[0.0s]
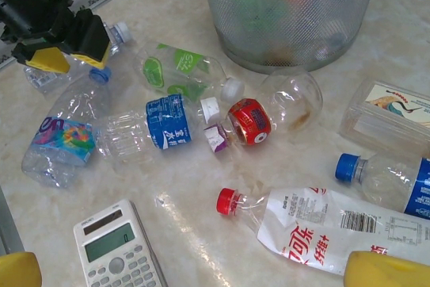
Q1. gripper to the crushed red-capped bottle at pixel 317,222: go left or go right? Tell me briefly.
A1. Pretty sure it's right.

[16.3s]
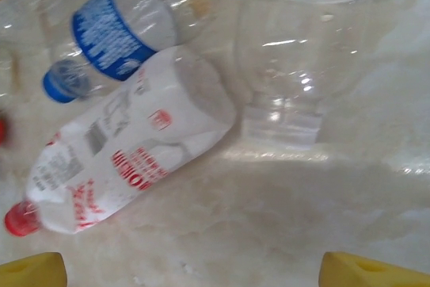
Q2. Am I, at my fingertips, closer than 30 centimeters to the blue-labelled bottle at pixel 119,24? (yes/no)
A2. yes

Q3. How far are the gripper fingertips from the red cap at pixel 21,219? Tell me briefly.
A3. 24.5 centimeters in a straight line.

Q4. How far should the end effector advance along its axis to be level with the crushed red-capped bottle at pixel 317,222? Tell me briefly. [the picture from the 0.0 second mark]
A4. About 18.0 centimeters.

